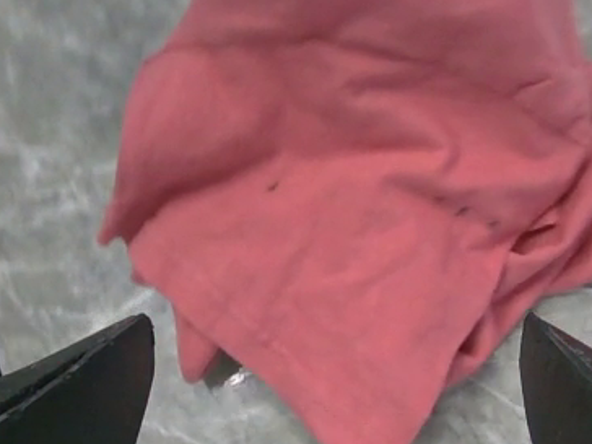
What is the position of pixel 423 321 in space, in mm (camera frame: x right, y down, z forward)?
(53, 41, 261)

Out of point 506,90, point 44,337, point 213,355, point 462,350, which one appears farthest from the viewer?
point 44,337

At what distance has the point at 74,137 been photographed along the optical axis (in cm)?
37.8

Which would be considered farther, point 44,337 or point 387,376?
point 44,337

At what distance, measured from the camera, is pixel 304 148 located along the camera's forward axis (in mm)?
288

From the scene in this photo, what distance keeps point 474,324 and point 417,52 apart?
0.378 ft

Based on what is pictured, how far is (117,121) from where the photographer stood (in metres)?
0.376

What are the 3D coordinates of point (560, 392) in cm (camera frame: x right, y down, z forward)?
(4.9, 3.2, 11.3)

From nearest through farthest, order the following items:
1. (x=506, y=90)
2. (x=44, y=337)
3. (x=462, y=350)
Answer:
(x=506, y=90) < (x=462, y=350) < (x=44, y=337)

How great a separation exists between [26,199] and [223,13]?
0.178 metres

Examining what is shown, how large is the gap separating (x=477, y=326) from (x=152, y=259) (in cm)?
15.0

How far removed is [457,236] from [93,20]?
26.1 cm

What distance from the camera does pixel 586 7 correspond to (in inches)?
13.34

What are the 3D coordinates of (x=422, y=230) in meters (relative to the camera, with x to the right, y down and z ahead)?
(0.053, 0.004, 0.266)

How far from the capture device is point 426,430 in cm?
29.3

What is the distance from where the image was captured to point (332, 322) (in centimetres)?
26.8

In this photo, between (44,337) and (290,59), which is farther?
(44,337)

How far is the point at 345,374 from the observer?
0.264 metres

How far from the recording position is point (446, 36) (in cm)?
24.4

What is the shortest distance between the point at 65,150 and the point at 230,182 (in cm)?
13.0

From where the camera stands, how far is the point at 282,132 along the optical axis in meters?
0.287

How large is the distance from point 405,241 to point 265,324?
7.0cm

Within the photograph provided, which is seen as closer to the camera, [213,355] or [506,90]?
[506,90]
